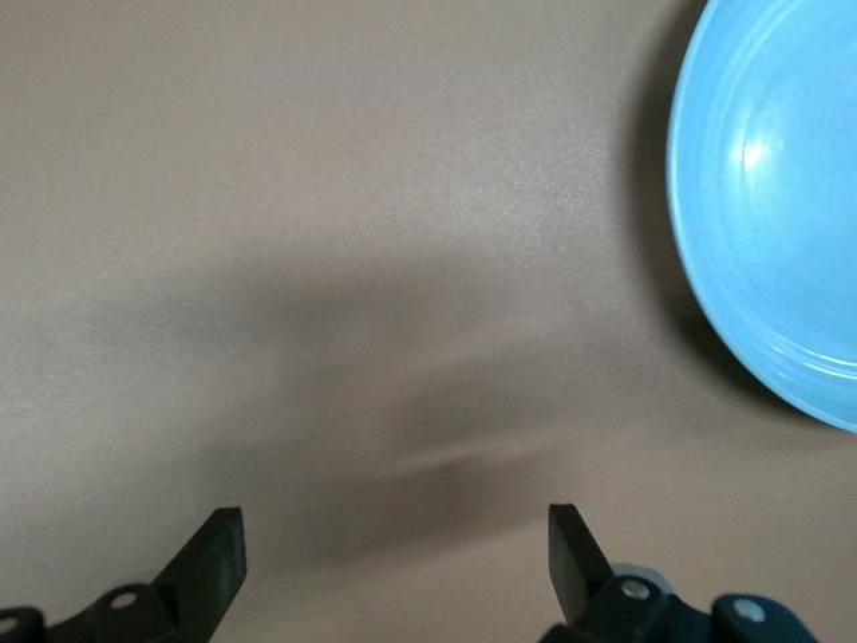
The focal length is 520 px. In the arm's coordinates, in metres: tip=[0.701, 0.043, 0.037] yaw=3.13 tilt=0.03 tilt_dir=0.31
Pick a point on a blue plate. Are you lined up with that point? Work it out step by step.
Blue plate: at (763, 121)
Spot straight below the gripper: (405, 463)
Offset right in the picture ~ 0.130 m
Offset up in the picture ~ 0.127 m
Picture right, in the arm's axes = (cos(yaw), sin(yaw)) = (cos(3.13), sin(3.13)) = (-1.000, 0.012)
Picture up, in the arm's axes = (-sin(yaw), cos(yaw)) = (-0.012, -1.000)
Move = offset right * picture right + offset up * picture up = 0.130 * (-1.000, 0.012) + 0.127 * (-0.012, -1.000) = (-0.132, -0.125) m
New position = tip + move = (0.701, 0.043) + (-0.132, -0.125) = (0.569, -0.082) m
Distance to move = sqrt((-0.132)**2 + (-0.125)**2) = 0.182 m
Lined up (within 0.02 m)? 0.182 >= 0.02, so no
